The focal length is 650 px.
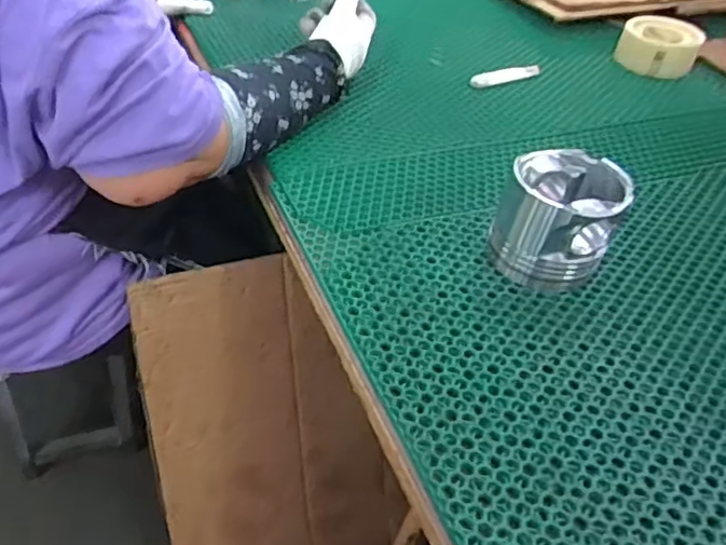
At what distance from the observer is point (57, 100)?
1.703ft

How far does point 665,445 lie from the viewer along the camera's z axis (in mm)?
495

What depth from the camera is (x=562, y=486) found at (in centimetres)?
45.8

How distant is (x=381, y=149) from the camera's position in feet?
2.329

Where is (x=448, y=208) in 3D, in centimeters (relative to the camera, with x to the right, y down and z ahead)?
(7.9, -6.2, 65.8)

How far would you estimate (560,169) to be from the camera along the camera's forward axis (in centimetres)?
59.3

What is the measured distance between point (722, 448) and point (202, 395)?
0.581 m

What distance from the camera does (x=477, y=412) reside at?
1.616ft

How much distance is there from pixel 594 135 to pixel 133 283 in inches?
22.24

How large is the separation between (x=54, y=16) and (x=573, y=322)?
485 mm

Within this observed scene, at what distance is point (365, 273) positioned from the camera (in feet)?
1.898

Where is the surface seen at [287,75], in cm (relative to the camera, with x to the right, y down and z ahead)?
(-8.1, -20.5, 67.5)

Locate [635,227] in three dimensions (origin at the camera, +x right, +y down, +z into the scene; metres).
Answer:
(0.255, -0.043, 0.672)

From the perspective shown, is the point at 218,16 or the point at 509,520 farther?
the point at 218,16

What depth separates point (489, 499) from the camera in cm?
44.3

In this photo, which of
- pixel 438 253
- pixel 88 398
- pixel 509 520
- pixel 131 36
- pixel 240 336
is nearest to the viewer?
pixel 509 520

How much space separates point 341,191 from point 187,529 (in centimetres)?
54.3

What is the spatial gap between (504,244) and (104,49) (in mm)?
385

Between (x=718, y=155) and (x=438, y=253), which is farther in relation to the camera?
(x=718, y=155)

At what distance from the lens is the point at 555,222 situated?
560 mm

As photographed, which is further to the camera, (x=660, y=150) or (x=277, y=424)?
(x=277, y=424)

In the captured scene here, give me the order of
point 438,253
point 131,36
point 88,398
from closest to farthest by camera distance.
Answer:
1. point 131,36
2. point 438,253
3. point 88,398

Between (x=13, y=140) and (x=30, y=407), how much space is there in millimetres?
729
